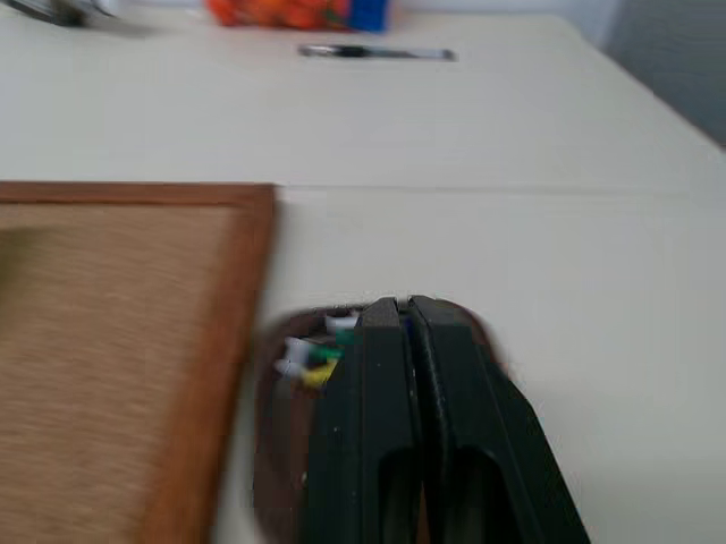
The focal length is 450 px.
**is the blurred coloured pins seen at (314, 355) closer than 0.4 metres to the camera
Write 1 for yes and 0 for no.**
1

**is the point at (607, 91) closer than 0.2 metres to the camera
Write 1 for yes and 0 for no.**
0

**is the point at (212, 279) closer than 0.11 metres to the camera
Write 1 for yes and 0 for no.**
0

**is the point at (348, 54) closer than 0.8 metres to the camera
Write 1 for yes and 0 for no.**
1

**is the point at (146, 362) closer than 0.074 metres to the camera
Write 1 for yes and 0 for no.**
0

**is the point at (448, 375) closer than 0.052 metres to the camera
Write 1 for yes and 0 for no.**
0

